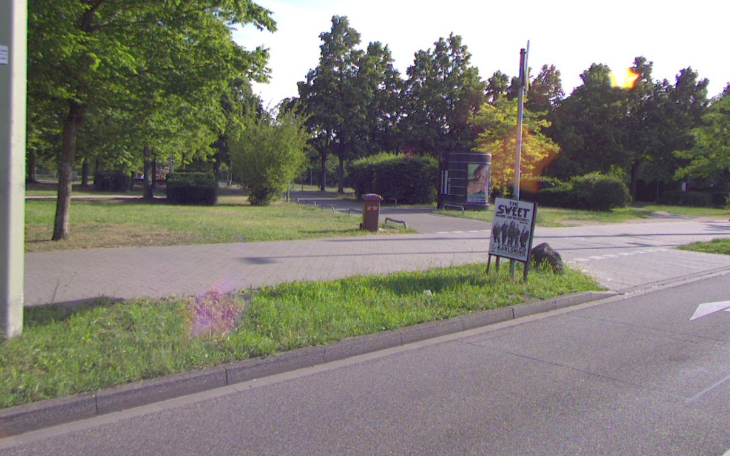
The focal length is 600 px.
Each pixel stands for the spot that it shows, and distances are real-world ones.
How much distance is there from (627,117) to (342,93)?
87.6 feet

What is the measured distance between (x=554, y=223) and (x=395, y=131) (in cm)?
3831

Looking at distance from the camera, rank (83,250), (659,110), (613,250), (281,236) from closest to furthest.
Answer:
(83,250) → (281,236) → (613,250) → (659,110)

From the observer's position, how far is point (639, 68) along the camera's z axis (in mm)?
56634

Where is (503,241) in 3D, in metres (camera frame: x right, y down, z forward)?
(2.10, 0.19, 9.39)

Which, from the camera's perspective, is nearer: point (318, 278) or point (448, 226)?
point (318, 278)

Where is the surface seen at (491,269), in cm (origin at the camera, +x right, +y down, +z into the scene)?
(193, 60, 946)

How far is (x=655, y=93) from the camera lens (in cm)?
5748

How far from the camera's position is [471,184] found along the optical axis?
2768 cm

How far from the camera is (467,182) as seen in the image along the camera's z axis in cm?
2773

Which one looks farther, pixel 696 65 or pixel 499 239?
pixel 696 65

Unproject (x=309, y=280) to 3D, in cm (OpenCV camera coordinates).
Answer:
(-71, 64, 767)

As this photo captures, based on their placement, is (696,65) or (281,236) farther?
(696,65)

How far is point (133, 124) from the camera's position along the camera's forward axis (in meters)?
12.2

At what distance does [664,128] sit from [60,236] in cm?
5687

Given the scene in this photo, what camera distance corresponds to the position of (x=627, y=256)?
520 inches

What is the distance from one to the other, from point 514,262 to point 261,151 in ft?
64.2

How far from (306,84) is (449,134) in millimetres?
12679

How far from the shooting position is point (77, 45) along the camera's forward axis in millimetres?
9551

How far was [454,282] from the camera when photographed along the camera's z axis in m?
8.29

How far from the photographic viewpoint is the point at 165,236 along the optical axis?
39.4ft

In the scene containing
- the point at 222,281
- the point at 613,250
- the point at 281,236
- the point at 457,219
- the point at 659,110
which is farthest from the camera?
the point at 659,110

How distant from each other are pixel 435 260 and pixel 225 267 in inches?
147
